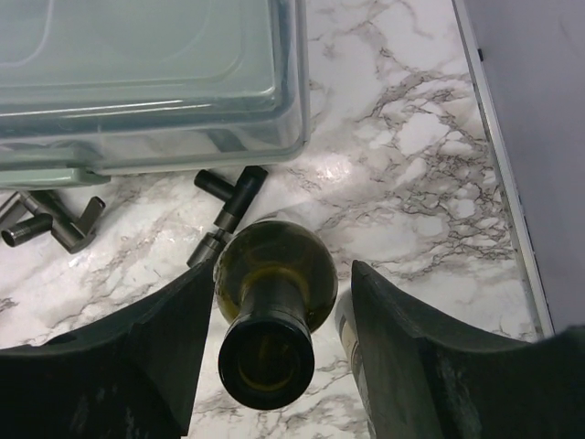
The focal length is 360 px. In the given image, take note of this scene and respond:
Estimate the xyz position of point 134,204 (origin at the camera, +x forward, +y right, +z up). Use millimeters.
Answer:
(390, -175, 19)

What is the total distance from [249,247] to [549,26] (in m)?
0.340

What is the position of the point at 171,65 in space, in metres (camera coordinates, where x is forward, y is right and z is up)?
(0.178, -0.062, 0.078)

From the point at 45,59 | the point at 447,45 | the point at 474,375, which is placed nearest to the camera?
the point at 474,375

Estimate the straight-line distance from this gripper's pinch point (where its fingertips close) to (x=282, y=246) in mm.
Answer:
43

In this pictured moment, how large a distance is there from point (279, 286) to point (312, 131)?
0.273 m

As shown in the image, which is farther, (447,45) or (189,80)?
(447,45)

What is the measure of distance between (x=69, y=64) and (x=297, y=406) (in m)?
0.390

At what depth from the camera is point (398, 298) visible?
101 millimetres

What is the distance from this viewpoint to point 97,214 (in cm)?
35.5

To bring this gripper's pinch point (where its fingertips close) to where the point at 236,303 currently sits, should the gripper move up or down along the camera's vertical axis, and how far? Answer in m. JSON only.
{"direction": "down", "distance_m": 0.021}

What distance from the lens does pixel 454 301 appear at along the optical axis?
40.7cm

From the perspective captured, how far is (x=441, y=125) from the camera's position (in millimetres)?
394

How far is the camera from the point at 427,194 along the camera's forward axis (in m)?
0.398

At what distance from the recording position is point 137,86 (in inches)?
7.00

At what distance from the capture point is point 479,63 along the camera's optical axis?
0.397 metres

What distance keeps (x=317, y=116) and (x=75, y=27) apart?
25.2cm

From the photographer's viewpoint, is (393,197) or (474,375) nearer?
(474,375)

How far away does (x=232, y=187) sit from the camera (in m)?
0.373

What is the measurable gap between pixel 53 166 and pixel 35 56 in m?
0.096

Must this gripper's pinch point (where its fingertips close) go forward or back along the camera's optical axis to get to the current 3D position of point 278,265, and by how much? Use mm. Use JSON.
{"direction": "forward", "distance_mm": 33}

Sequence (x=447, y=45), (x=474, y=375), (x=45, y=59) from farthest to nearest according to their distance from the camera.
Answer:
(x=447, y=45) > (x=45, y=59) > (x=474, y=375)

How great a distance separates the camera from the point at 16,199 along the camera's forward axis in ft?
1.194

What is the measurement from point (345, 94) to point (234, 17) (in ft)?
0.743

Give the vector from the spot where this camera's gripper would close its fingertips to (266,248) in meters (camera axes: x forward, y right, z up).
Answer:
(0.042, -0.009, 0.006)

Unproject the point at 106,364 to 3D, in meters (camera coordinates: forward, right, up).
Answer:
(0.062, -0.033, -0.025)

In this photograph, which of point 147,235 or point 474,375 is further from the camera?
point 147,235
